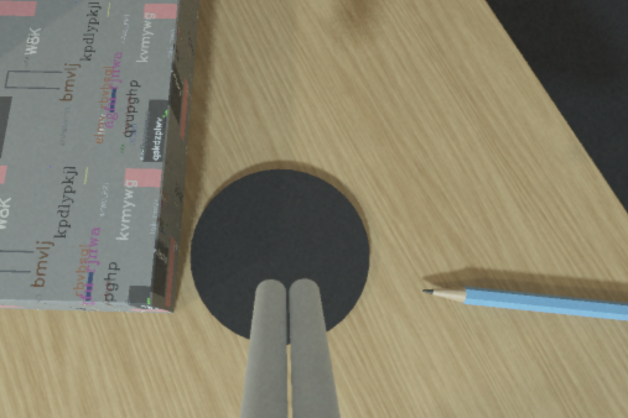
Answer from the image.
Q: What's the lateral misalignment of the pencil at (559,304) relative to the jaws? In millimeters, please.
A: 126 mm right.
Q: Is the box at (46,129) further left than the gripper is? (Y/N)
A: Y
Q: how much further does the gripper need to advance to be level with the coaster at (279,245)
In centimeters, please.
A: About 9.6 cm.
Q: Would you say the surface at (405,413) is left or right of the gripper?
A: It's right for the surface at (405,413).
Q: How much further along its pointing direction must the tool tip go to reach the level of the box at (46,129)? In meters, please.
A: Roughly 0.088 m.
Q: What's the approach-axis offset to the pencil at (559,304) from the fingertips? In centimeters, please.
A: The pencil at (559,304) is 7.7 cm ahead.
